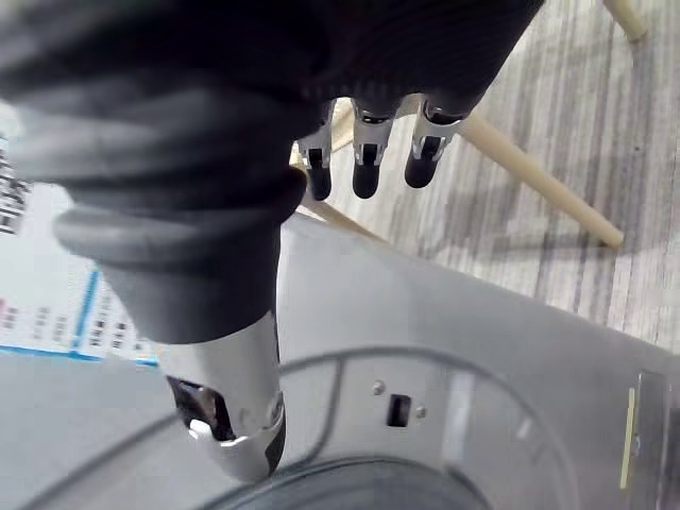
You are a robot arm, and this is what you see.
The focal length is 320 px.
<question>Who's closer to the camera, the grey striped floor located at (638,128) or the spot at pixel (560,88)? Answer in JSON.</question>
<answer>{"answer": "grey striped floor located at (638,128)"}</answer>
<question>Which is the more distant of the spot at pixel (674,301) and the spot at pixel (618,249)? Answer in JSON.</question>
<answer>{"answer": "spot at pixel (618,249)"}</answer>
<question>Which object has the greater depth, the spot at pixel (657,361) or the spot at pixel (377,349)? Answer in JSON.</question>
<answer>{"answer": "spot at pixel (657,361)"}</answer>
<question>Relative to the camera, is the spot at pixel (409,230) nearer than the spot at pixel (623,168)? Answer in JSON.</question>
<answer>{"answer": false}</answer>
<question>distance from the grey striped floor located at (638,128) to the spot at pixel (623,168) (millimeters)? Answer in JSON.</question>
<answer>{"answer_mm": 64}</answer>
